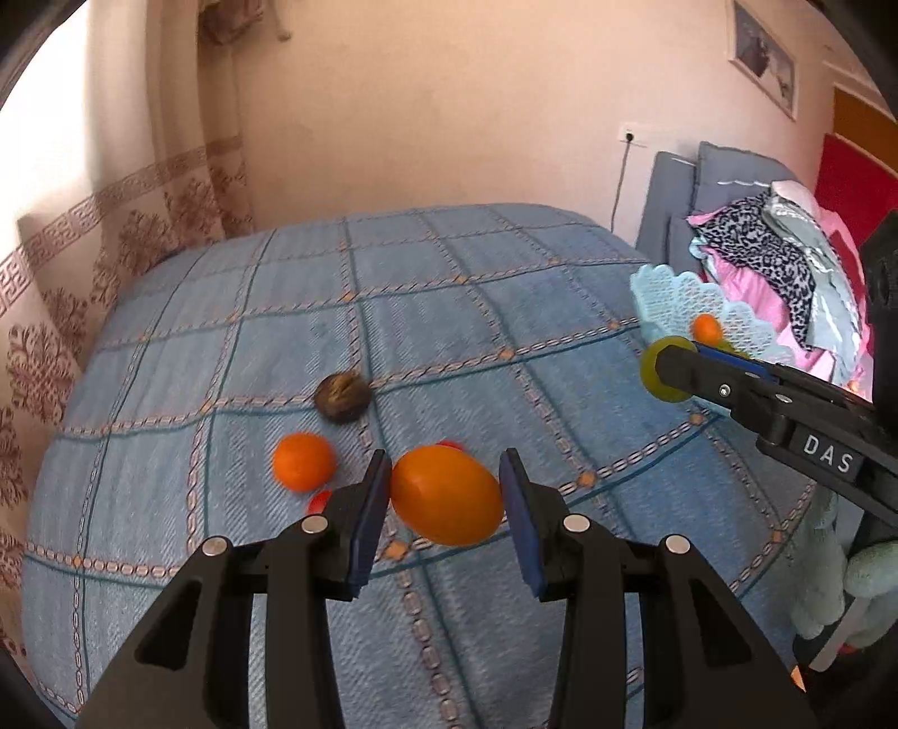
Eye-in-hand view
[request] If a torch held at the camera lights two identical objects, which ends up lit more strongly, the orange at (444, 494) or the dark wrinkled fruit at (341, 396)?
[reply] the orange
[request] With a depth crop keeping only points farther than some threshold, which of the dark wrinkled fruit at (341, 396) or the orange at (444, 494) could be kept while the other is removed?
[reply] the dark wrinkled fruit
